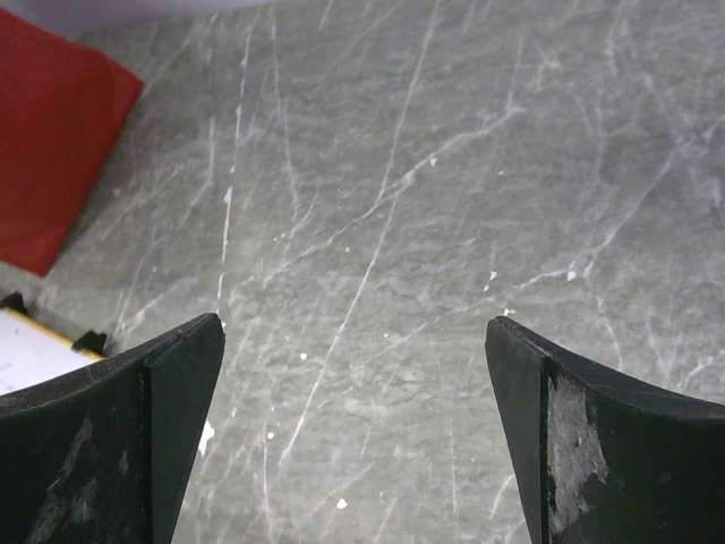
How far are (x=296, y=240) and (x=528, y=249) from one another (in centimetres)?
26.4

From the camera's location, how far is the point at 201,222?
1.880 feet

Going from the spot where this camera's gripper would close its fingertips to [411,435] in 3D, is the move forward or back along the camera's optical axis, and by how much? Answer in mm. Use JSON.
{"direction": "forward", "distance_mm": 311}

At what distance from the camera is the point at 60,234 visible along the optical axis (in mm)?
585

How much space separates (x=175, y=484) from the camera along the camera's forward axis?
112mm

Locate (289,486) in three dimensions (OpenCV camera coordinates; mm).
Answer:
(-89, 237, 481)

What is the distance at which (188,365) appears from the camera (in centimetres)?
12.0

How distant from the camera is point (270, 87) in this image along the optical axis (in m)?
0.587

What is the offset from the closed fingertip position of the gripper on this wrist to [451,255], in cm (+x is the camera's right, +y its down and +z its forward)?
(9.1, -3.1, 33.8)

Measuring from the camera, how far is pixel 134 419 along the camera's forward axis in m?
0.093

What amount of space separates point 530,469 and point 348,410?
1.291ft

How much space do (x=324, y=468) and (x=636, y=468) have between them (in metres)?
0.459

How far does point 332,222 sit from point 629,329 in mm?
333

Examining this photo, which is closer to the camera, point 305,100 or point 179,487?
point 179,487

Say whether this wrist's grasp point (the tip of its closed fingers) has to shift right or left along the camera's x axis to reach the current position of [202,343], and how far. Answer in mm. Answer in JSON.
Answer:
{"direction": "left", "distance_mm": 46}

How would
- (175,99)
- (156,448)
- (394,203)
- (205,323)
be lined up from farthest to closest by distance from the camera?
(175,99) → (394,203) → (205,323) → (156,448)

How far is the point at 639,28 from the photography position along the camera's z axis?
1.593 feet

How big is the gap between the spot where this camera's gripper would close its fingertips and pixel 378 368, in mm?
345

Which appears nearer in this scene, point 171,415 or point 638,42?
point 171,415

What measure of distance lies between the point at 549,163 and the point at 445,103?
0.140 m

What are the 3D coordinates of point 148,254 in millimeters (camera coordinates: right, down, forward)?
(-292, -19, 583)

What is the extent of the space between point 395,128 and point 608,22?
10.41 inches

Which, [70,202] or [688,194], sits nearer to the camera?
[688,194]

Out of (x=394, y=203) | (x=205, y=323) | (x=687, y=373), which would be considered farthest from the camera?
(x=394, y=203)

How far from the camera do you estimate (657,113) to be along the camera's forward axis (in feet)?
1.521

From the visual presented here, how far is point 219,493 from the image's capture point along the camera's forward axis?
49.8cm

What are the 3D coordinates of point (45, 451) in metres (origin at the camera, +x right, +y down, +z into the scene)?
(-0.050, 0.028, 0.068)
